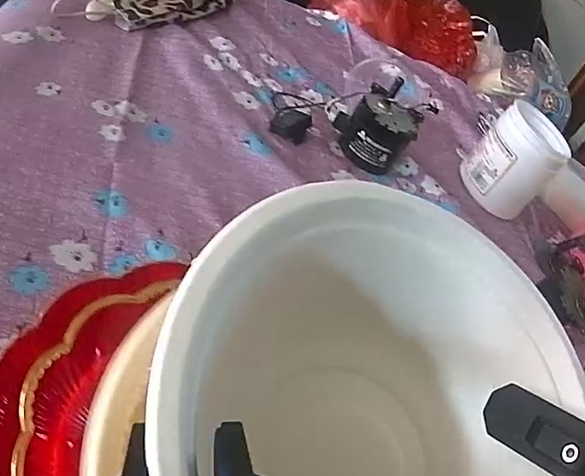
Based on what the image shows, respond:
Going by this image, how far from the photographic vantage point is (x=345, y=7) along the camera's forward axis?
1125 millimetres

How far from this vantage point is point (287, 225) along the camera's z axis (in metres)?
0.147

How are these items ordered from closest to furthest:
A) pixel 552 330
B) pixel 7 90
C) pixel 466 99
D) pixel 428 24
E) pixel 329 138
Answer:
pixel 552 330 < pixel 7 90 < pixel 329 138 < pixel 466 99 < pixel 428 24

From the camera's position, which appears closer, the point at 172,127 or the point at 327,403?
the point at 327,403

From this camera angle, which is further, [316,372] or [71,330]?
[71,330]

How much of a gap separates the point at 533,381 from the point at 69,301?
0.201 metres

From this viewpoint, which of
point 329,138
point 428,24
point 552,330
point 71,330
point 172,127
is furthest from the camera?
point 428,24

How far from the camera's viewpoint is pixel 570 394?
0.512ft

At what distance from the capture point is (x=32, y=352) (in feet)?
0.675

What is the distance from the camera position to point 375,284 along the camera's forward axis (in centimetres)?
17.3

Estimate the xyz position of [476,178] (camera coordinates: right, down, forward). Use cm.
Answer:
(19.9, -6.6, 54.0)

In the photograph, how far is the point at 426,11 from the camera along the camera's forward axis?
1187 mm

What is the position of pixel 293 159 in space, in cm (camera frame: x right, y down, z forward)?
(0.2, -6.7, 44.9)

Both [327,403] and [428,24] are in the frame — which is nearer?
[327,403]

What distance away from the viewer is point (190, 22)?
0.527 metres

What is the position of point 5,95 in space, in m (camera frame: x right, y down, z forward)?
(-0.211, -0.115, 0.347)

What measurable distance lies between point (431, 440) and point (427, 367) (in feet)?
0.086

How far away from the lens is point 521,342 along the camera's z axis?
6.68 inches

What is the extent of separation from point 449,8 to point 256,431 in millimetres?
1246

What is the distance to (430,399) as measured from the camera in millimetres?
179

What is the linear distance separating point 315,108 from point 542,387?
40.0cm

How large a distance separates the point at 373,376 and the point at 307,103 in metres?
0.385

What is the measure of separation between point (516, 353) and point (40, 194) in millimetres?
285
